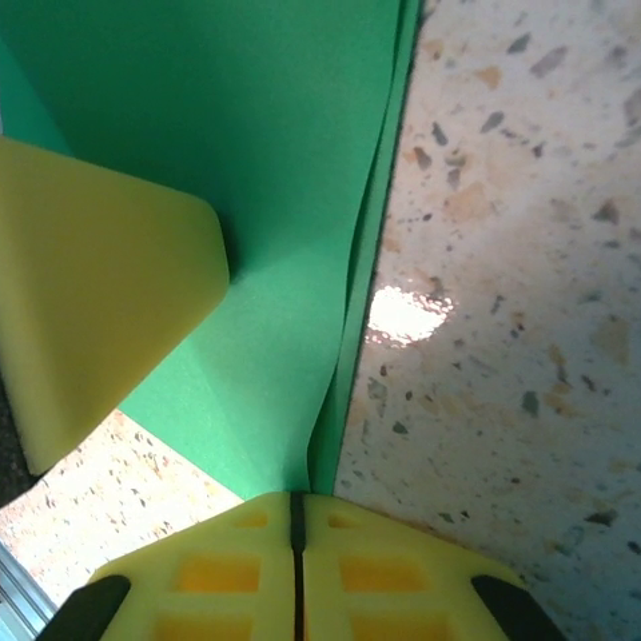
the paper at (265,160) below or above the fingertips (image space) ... Above.
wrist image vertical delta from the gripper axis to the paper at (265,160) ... Up: 6.1 centimetres.
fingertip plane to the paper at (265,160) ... 0.7 centimetres.
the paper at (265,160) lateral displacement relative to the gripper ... Left: 0.5 centimetres.
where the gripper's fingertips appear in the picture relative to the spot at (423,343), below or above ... Below.
